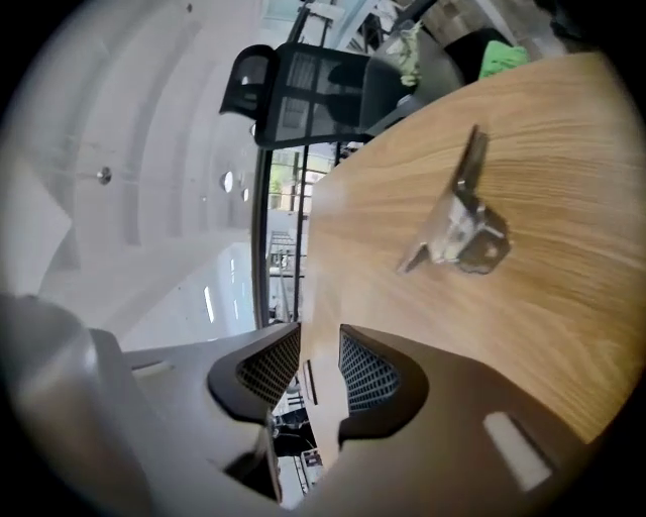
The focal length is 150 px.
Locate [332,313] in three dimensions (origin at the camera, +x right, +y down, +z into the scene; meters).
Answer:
(0.032, 0.173, 0.417)

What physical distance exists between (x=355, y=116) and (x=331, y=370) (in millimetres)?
814

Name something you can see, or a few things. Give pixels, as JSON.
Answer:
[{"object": "clip", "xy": [459, 227]}]

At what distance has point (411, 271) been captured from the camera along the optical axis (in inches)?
6.91

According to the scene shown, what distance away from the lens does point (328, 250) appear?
1.521ft

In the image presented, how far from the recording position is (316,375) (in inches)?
21.52

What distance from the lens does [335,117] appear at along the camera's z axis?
1.315 ft

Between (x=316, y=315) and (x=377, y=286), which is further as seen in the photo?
(x=316, y=315)

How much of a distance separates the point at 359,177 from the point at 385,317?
0.897 feet

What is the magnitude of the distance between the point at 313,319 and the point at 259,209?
1.825 feet

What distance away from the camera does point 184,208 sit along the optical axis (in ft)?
11.042

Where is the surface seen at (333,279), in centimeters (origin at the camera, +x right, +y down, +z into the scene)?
(3.4, 7.4, 42.2)

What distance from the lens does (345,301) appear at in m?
0.345

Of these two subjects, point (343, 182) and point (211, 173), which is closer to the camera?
point (343, 182)

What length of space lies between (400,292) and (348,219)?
8.15 inches

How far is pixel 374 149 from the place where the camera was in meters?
0.243

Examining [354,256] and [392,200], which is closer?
[392,200]

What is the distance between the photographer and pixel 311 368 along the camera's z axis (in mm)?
608
